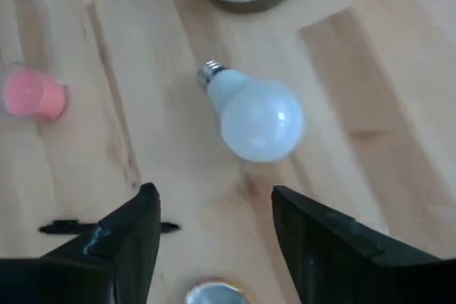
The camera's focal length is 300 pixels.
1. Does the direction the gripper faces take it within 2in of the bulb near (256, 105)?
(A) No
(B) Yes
B
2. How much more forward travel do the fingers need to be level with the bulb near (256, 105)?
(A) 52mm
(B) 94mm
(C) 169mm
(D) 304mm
B
